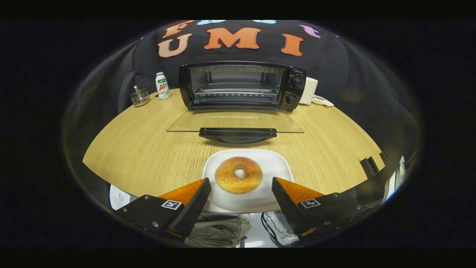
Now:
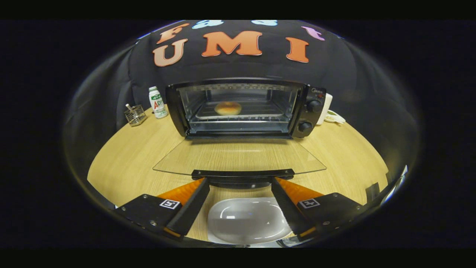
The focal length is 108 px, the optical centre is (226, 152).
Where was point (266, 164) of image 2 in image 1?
[258, 125]
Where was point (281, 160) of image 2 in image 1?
[271, 124]
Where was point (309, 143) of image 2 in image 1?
[298, 116]
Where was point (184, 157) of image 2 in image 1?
[187, 121]
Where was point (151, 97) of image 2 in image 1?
[158, 81]
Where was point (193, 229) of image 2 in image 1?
[193, 173]
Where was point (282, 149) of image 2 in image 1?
[272, 116]
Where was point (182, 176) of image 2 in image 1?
[185, 134]
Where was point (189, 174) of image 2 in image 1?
[192, 131]
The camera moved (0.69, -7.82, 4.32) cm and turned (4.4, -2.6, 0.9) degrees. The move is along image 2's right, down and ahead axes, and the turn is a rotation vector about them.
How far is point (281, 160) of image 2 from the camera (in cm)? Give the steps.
In image 1: (271, 124)
Lens distortion: too large to triangulate
Depth by eye ≈ 22.9 cm
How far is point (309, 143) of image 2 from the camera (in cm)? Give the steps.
In image 1: (298, 116)
Lens distortion: too large to triangulate
Depth by eye ≈ 26.3 cm
